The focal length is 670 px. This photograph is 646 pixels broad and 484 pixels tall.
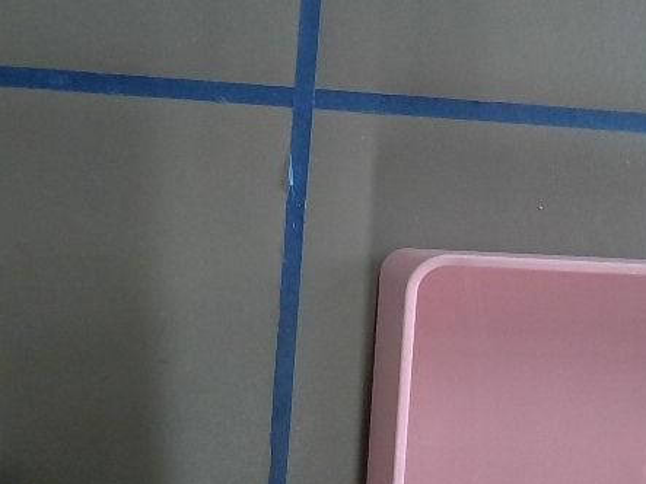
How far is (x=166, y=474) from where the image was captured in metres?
0.349

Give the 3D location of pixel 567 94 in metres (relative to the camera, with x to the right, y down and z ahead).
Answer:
(0.124, -0.075, 0.349)

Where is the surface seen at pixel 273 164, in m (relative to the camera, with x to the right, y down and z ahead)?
(-0.025, -0.039, 0.338)

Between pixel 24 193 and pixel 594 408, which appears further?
pixel 594 408

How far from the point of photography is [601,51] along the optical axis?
34.9 cm

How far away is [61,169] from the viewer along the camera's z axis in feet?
1.078

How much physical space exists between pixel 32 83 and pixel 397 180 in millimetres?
186

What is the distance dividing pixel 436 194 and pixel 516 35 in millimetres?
89

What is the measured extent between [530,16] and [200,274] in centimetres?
21.1

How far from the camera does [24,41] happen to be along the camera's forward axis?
321mm

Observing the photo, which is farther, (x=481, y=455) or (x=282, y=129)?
(x=481, y=455)

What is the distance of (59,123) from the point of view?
12.84 inches

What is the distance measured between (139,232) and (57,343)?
0.231ft

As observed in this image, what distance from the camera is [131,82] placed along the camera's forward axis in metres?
0.328

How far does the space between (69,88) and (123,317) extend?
117mm

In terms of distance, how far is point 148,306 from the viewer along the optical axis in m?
0.340

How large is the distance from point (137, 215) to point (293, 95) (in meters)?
0.098

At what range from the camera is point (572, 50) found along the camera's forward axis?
1.139 ft

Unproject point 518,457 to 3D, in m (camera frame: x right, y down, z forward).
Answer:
(0.103, 0.114, 0.361)

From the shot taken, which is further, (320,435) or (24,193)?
(320,435)

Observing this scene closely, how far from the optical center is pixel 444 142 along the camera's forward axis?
346 mm
